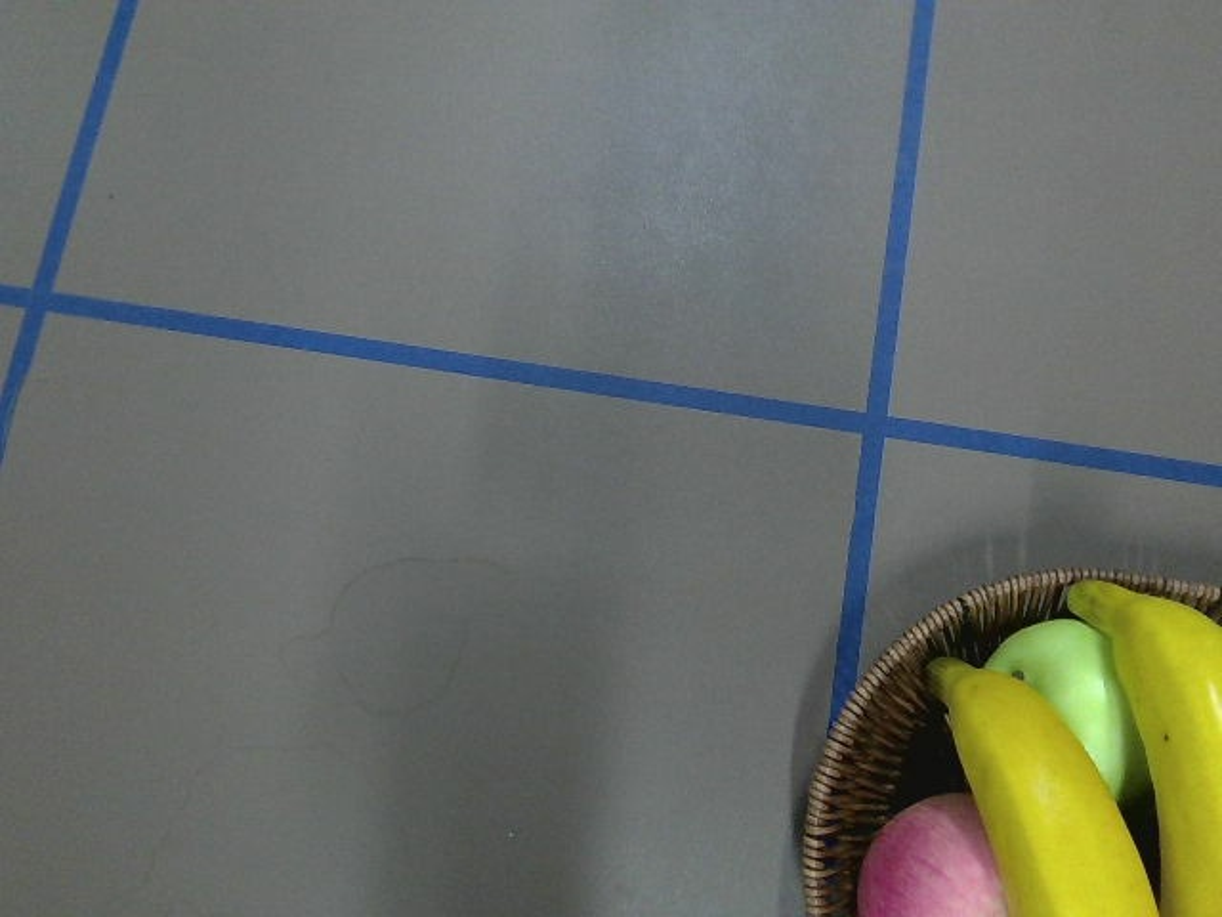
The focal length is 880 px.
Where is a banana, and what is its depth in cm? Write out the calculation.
Location: (1062, 845)
Endpoints: (979, 810), (1097, 770)
Span in the image = √((1097 − 979)² + (810 − 770)²) = 125 px
Actual span ≈ 3.9 cm
Distance = focal length × actual span ÷ span in the image = 880 × 3.9 ÷ 125 = 27.5 cm
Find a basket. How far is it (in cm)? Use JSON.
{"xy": [888, 753], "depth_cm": 36.7}
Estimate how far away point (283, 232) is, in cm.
42.7
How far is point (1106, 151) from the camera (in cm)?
42.5
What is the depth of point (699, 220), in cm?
42.4
